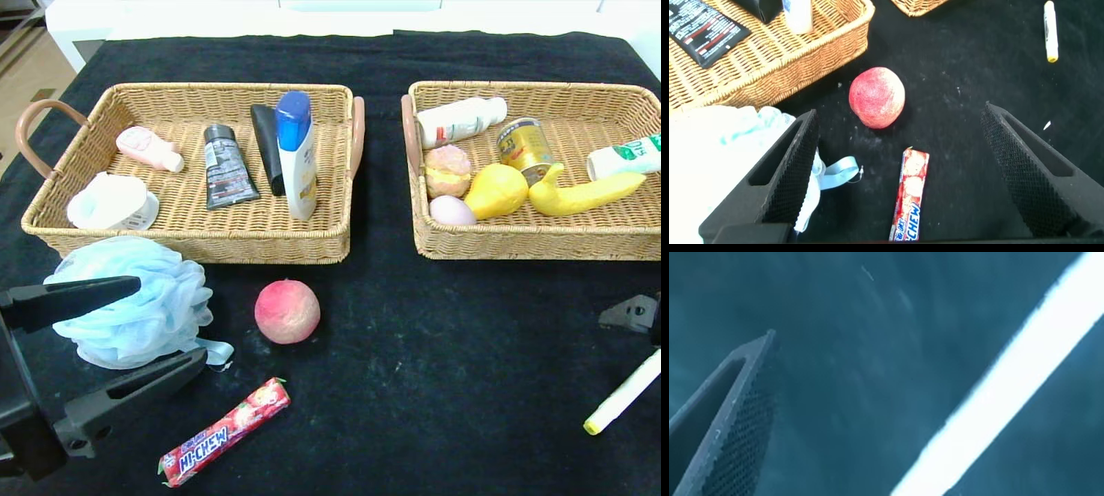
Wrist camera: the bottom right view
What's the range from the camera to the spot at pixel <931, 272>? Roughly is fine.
0.18m
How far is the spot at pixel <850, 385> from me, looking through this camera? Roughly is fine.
0.20m
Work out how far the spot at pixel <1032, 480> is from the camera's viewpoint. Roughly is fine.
0.20m
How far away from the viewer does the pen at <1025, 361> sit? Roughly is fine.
0.18m
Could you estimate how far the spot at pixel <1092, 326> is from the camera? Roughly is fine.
0.18m
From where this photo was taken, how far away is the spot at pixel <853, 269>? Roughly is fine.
0.18m
